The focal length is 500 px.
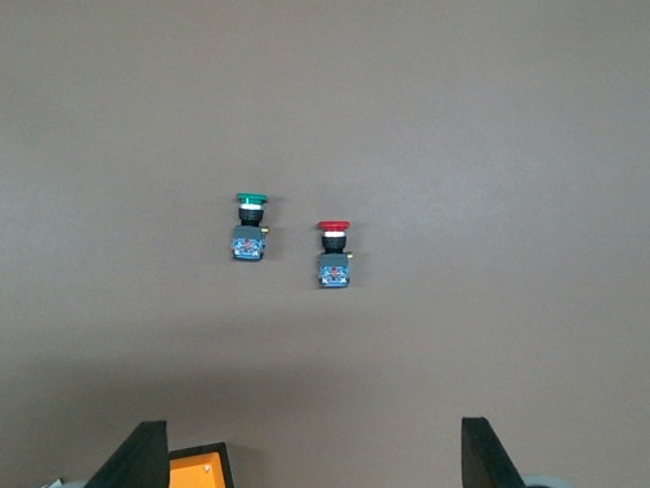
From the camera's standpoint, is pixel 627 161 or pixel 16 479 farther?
pixel 16 479

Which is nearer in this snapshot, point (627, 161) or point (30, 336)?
point (627, 161)

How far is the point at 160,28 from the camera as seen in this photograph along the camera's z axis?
0.627 meters

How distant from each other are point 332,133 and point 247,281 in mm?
210

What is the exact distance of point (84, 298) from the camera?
633 mm

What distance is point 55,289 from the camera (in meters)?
0.636

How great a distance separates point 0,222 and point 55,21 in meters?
0.261

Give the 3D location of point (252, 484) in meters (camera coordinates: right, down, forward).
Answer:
(-0.089, 0.300, 0.619)

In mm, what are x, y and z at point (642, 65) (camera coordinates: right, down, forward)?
(390, -219, 588)

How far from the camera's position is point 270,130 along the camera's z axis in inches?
24.34

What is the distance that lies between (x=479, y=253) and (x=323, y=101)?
267mm

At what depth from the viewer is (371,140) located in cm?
61.0

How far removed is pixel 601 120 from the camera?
1.942ft

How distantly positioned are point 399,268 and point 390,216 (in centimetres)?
6.4

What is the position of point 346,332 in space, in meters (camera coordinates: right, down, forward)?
(0.028, 0.109, 0.613)

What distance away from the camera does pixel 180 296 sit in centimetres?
62.6

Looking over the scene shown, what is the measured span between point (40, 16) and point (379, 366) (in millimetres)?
608

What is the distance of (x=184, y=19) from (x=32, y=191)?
28.6 cm

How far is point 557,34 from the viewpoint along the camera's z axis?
595 millimetres

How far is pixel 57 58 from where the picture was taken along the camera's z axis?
2.085 ft
